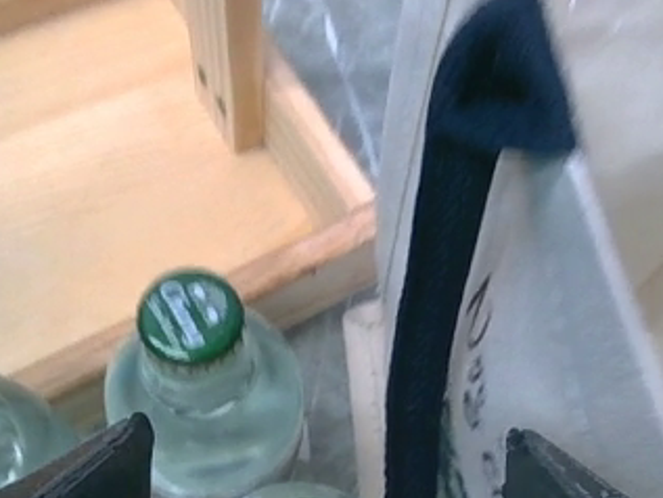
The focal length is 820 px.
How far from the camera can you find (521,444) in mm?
132

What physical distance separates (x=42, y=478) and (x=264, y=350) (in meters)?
0.14

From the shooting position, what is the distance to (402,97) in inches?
9.53

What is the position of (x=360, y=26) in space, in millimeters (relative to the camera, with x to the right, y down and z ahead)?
(17, -127, 491)

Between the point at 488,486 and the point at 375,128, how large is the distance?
30.9cm

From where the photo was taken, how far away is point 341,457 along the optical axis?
0.36m

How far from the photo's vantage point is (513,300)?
148 mm

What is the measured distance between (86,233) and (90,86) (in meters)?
0.09

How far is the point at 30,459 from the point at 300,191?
0.21 metres

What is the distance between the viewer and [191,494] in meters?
0.25

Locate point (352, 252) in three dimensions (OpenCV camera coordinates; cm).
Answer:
(0.9, 0.2, 36.0)

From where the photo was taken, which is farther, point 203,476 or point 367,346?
point 367,346

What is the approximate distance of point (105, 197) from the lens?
0.41m

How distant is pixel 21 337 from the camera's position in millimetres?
372

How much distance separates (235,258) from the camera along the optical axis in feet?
1.32

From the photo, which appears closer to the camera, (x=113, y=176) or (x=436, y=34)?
(x=436, y=34)

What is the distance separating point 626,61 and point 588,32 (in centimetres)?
1.6

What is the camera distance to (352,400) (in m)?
0.37

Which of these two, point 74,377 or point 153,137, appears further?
point 153,137

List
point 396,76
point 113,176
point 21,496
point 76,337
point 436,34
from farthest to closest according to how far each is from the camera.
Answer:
point 113,176 > point 76,337 > point 396,76 > point 436,34 > point 21,496

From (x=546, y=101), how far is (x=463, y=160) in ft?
0.06

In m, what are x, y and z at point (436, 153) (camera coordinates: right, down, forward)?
(0.018, -0.016, 0.143)

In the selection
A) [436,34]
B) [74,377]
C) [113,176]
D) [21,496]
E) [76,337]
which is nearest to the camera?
[21,496]
